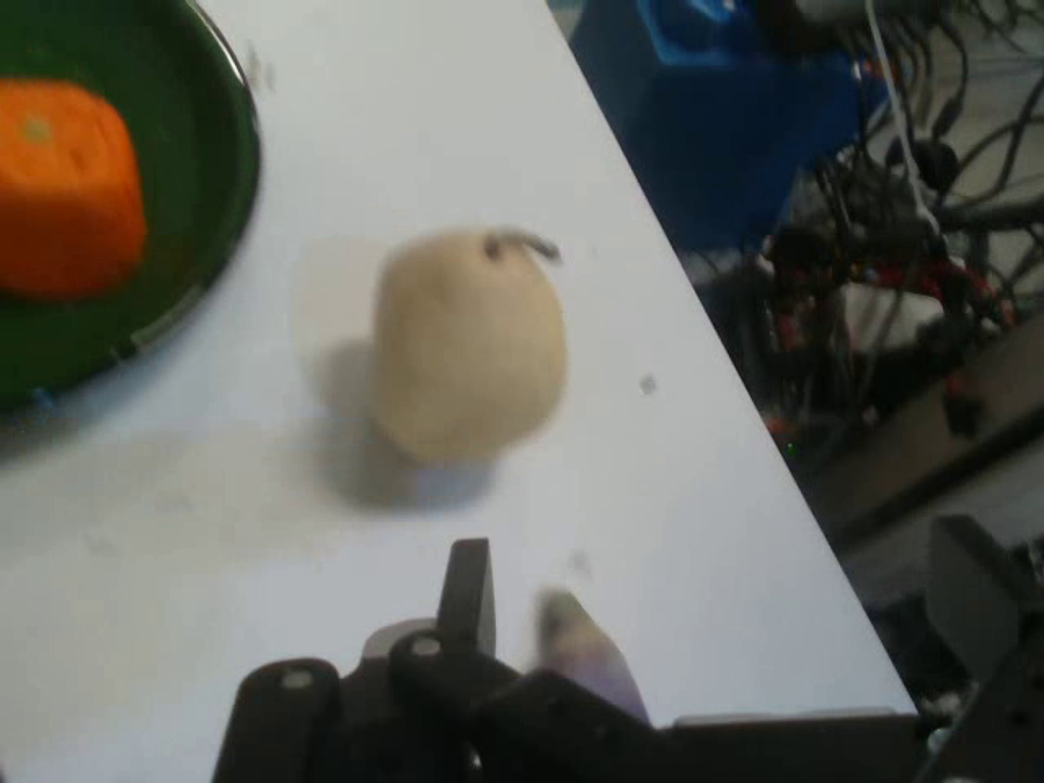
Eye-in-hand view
Using depth, how far is the green plate near x=196, y=196 from the beige potato near x=470, y=348?
Approx. 13.5 cm.
I need the width of the beige potato.
Approx. 6.3 cm.
Order the bench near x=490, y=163 and the beige potato by distance to the camera: which is closest?
The beige potato.
